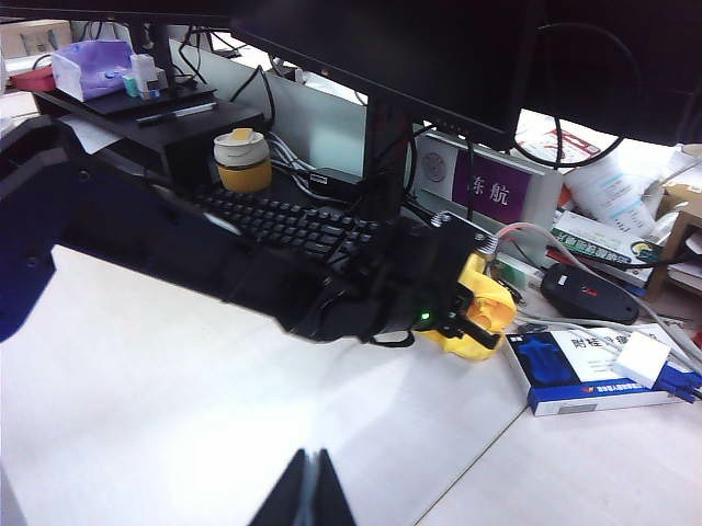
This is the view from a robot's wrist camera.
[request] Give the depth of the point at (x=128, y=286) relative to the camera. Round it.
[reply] 0.67 m
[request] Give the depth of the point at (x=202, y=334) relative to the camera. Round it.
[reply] 0.60 m
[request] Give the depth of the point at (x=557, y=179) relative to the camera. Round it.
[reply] 0.59 m
